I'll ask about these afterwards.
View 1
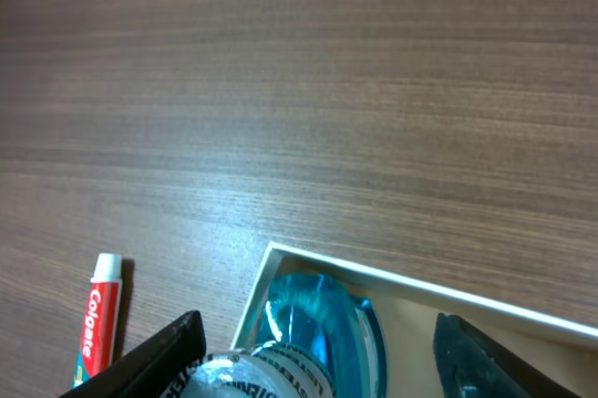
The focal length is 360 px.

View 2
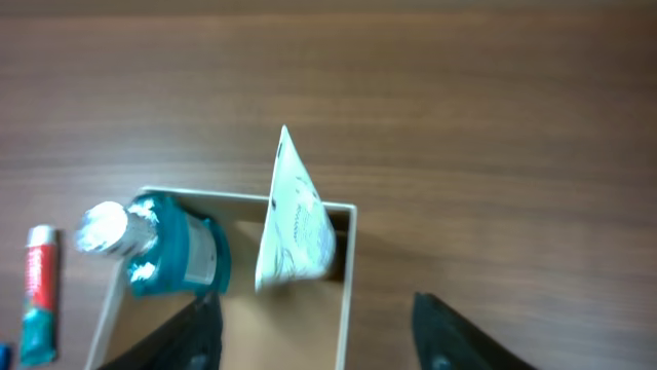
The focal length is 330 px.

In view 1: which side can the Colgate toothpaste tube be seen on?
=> left
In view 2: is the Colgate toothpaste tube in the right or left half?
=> left
